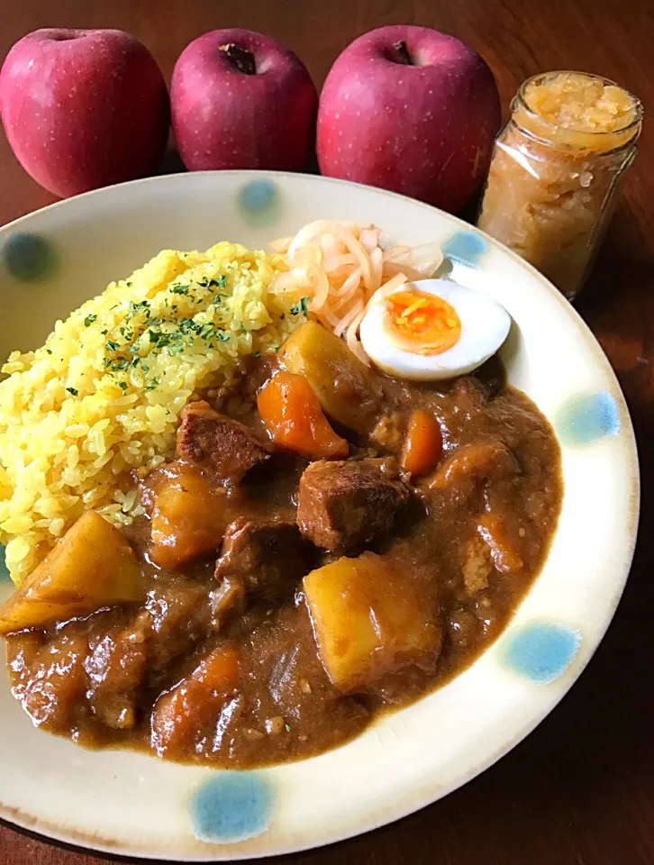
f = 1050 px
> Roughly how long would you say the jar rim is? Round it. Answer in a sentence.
Measured along its longest side, the jar rim is about 5 cm.
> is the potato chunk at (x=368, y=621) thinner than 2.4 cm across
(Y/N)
N
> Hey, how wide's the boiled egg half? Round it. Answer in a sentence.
In reality, the boiled egg half is 4 cm wide.
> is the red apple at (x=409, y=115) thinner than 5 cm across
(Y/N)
N
